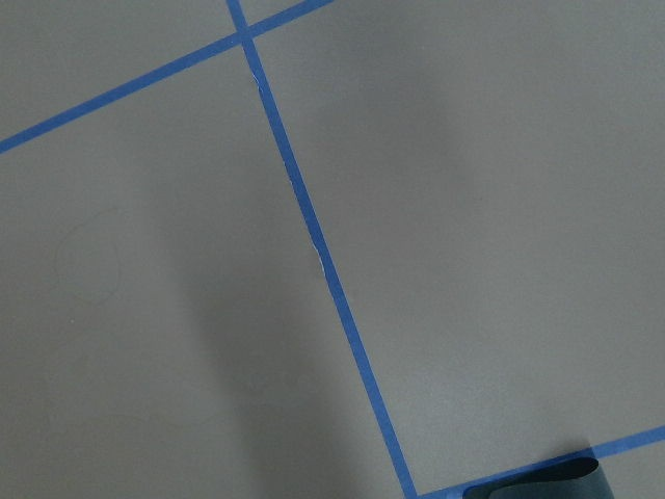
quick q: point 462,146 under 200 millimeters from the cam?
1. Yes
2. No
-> 2
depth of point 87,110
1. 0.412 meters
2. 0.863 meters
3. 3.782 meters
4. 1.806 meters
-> 1
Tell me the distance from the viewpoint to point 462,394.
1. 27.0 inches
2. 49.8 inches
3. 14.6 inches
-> 3
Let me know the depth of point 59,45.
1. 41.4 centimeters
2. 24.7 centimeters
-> 1
